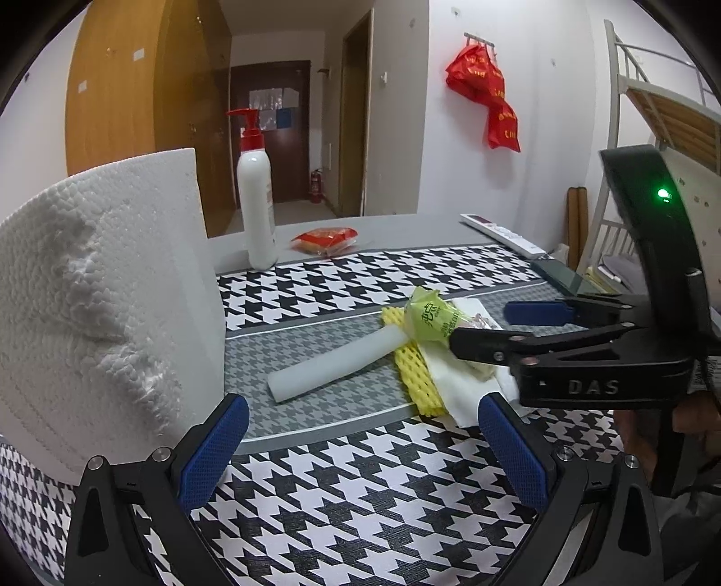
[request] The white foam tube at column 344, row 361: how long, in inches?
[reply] about 4.2 in
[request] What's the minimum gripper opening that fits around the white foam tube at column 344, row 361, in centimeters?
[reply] about 2.1 cm
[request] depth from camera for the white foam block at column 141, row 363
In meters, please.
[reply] about 0.071 m
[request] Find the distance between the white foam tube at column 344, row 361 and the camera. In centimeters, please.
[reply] about 19.6 cm
